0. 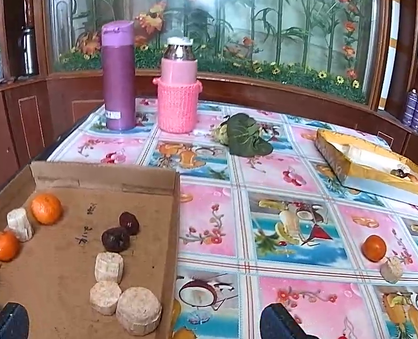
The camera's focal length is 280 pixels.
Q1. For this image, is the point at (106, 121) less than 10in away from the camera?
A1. no

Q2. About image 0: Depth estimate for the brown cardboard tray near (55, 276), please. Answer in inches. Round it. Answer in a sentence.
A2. From the lens, the brown cardboard tray near (55, 276) is about 8in away.

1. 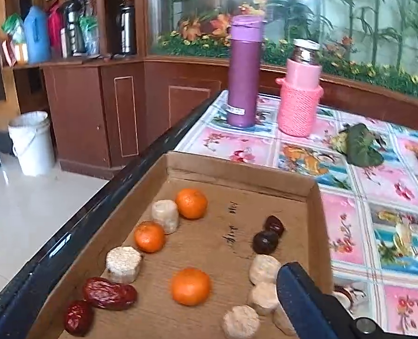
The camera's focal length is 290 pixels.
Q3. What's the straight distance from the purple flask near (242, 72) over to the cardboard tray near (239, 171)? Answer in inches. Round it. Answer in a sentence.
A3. The actual distance between the purple flask near (242, 72) and the cardboard tray near (239, 171) is close to 10in.

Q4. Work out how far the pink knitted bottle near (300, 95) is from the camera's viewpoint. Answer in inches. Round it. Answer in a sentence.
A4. Looking through the camera, the pink knitted bottle near (300, 95) is about 20in away.

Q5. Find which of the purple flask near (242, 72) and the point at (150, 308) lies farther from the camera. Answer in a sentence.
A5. In this photo, of the purple flask near (242, 72) and the point at (150, 308), the more distant one is the purple flask near (242, 72).

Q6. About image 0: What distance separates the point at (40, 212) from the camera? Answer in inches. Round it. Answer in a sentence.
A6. The distance from the camera to the point at (40, 212) comes out to 10in.

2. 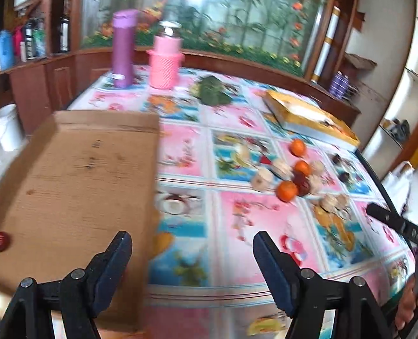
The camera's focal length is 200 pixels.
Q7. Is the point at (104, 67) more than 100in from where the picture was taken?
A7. no

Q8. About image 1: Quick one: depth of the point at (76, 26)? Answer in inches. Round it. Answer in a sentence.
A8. The z-distance from the camera to the point at (76, 26) is 59in.

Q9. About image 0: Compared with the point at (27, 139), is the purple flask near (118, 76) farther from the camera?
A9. no

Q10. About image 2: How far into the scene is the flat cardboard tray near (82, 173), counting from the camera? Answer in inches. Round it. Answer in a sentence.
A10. The flat cardboard tray near (82, 173) has a depth from the camera of 9in.

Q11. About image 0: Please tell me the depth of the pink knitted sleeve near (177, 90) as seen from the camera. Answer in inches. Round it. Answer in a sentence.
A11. Seen from the camera, the pink knitted sleeve near (177, 90) lies at a depth of 20in.

